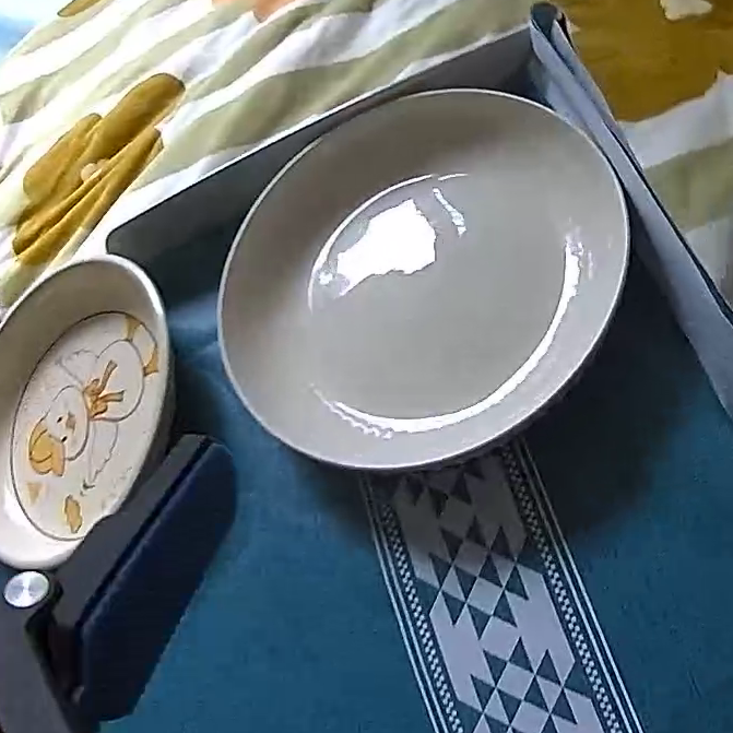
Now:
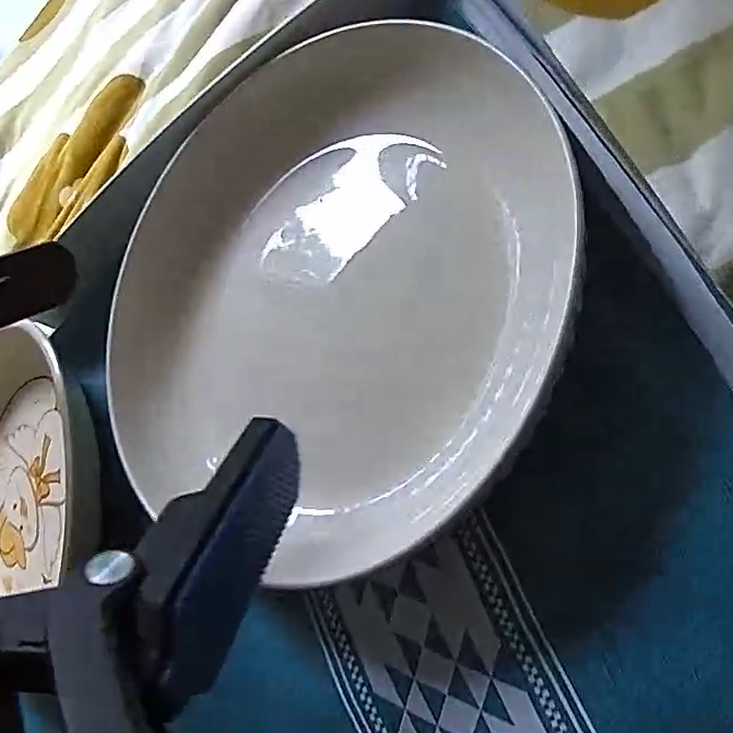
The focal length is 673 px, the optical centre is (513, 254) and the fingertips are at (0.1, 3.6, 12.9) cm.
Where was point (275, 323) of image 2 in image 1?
[366, 292]
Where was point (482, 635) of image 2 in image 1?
[512, 529]
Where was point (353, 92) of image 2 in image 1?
[450, 139]
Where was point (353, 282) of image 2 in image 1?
[433, 271]
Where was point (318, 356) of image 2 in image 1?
[399, 318]
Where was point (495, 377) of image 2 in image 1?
[543, 350]
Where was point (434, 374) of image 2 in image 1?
[493, 341]
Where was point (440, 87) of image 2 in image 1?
[524, 148]
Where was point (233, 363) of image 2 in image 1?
[328, 314]
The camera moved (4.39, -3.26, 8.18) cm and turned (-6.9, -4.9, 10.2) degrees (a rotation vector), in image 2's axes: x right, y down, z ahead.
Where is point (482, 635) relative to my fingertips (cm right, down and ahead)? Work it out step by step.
Match in image 1: (512, 529)
Lens distortion: too large to triangulate
Estimated depth ≈ 16.0 cm
Right of the camera ≈ -0.8 cm
Down from the camera ≈ 10.2 cm
From the fingertips = (right, down, depth) - fingertips = (-0.8, 10.2, 16.0) - (0.1, 3.6, 12.9) = (-0.9, 6.6, 3.1) cm
Between the fingers? no
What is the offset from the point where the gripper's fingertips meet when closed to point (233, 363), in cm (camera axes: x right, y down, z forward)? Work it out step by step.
Match in image 1: (328, 314)
Lens distortion: too large to triangulate
Estimated depth ≈ 21.7 cm
Right of the camera ≈ -9.7 cm
Down from the camera ≈ 3.8 cm
From the fingertips = (right, down, depth) - fingertips = (-9.7, 3.8, 21.7) - (0.1, 3.6, 12.9) = (-9.8, 0.2, 8.8) cm
Between the fingers? no
